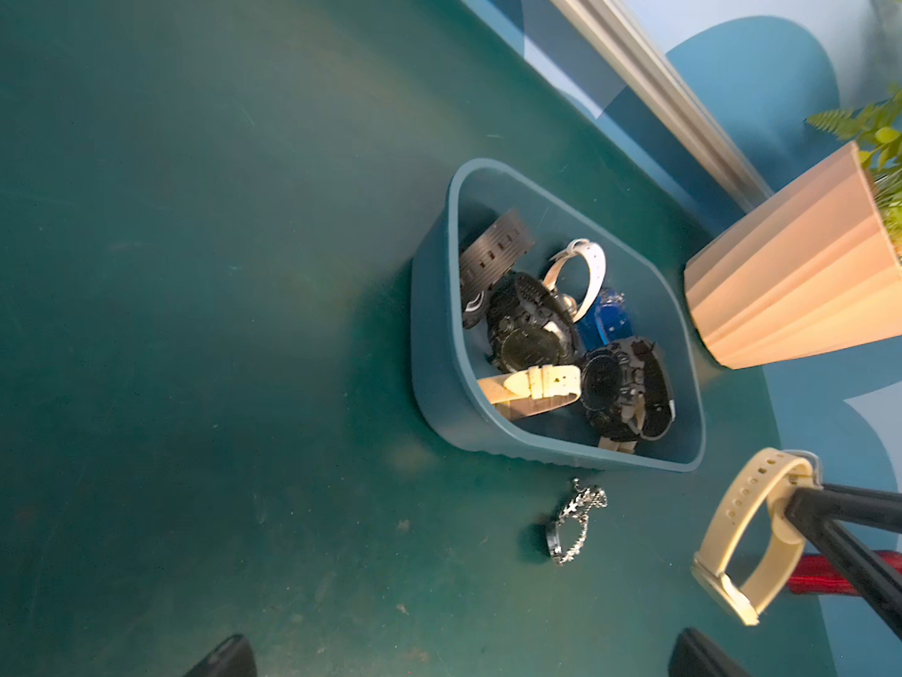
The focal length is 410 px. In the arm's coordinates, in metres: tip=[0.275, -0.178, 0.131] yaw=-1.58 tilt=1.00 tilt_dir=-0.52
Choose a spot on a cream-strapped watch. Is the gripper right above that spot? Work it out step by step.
Cream-strapped watch: at (774, 473)
Where the gripper would land: (301, 592)
Error right in the picture: about 0.157 m
Error up in the picture: about 0.045 m
Picture right, in the arm's axes = (cos(yaw), sin(yaw)) = (cos(-1.58), sin(-1.58)) = (-0.009, -1.000)
Picture up, in the arm's axes = (-sin(yaw), cos(yaw)) = (1.000, -0.009)
Move = error right * picture right + error up * picture up = 0.157 * (-0.009, -1.000) + 0.045 * (1.000, -0.009) = (0.044, -0.157) m
New position = tip + move = (0.275, -0.178) + (0.044, -0.157) = (0.319, -0.335) m
Length of the move = sqrt(0.044^2 + (-0.157)^2) = 0.163 m
Lined up (within 0.02 m)? 0.163 >= 0.02, so no
